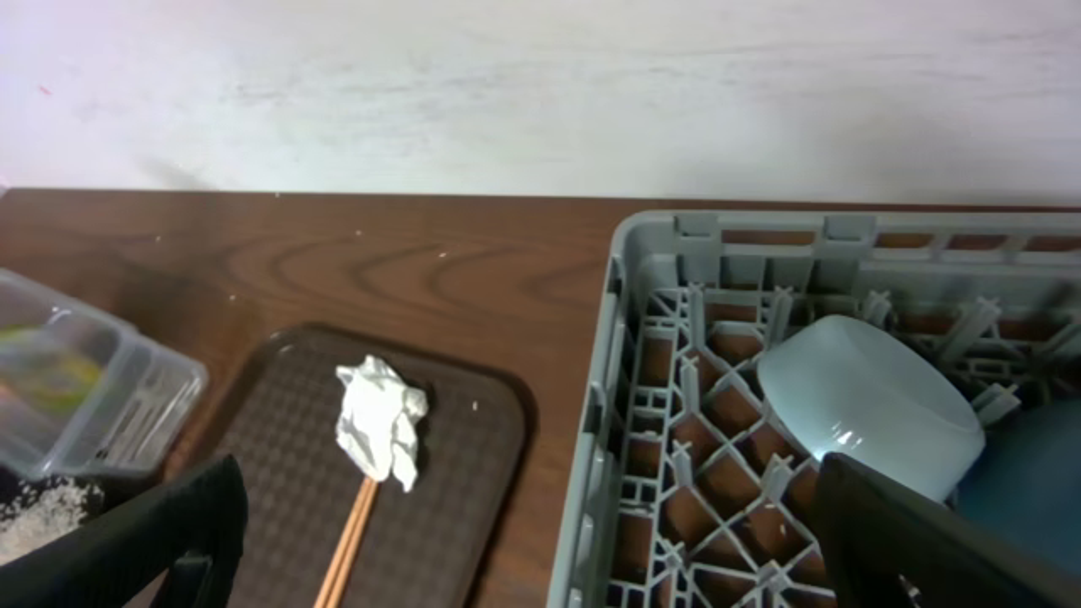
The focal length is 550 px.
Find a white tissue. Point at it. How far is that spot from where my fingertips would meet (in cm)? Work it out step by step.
Where the fingertips would meet: at (534, 502), depth ≈ 9.5 cm
White tissue: at (384, 406), depth ≈ 46.1 cm
Forward = object depth − fingertip depth = 46.1 − 9.5 = 36.6 cm
Right of the fingertips ≈ -12.7 cm
Down from the fingertips ≈ 5.4 cm
Straight-line distance = √(forward² + right² + down²) = √(36.6² + (-12.7)² + 5.4²) = 39.1 cm
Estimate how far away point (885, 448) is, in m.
0.26
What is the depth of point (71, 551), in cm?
6.2
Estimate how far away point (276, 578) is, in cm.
42.6
